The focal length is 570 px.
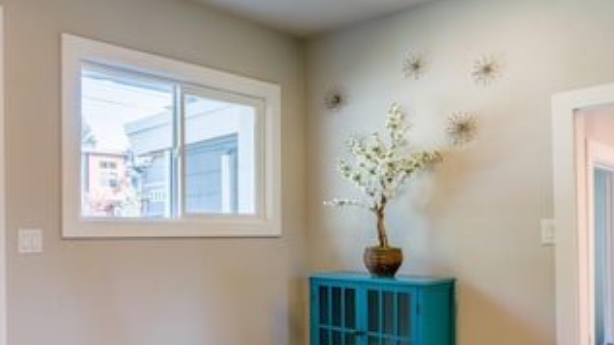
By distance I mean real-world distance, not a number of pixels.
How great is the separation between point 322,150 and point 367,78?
593 mm

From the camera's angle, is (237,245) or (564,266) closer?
(564,266)

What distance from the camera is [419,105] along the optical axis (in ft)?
11.9

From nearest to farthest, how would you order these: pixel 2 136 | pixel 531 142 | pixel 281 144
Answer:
pixel 2 136 → pixel 531 142 → pixel 281 144

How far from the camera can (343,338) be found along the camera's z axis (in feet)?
11.2

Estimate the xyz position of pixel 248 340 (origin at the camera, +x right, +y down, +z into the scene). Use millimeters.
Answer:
(-397, 1131, 3704)

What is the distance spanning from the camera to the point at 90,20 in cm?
306

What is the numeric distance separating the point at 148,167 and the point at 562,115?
229 cm

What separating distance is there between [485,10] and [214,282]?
226 centimetres

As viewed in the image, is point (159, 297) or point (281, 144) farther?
point (281, 144)

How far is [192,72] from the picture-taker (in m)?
3.52

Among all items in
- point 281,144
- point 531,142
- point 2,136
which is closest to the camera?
point 2,136

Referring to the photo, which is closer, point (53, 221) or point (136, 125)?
point (53, 221)

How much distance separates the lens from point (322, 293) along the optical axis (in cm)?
354

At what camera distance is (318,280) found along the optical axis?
3565mm

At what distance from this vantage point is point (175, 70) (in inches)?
134

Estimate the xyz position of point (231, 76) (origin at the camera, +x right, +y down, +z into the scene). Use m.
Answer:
(-0.51, -0.62, 3.76)

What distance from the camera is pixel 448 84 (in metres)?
3.50

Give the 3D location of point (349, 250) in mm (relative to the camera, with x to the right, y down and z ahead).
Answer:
(285, 552, 3928)

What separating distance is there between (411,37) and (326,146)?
0.93 metres

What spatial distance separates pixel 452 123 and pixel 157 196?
181cm

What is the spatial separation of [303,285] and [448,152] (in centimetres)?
145

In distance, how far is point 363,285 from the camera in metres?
3.32
